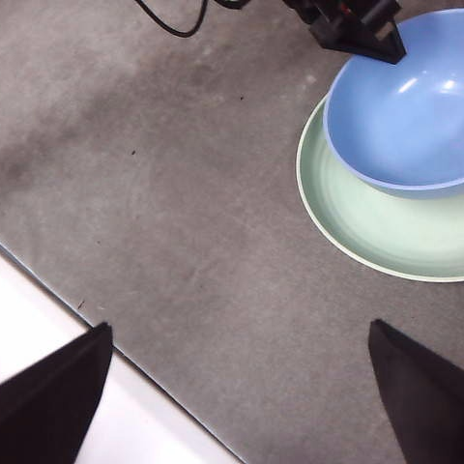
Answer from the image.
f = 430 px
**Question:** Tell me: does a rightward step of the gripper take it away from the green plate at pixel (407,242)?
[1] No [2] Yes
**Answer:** [1] No

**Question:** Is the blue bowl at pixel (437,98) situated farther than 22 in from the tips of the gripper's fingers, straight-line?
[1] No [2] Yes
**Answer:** [1] No

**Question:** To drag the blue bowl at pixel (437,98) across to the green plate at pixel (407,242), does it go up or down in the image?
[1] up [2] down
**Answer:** [2] down

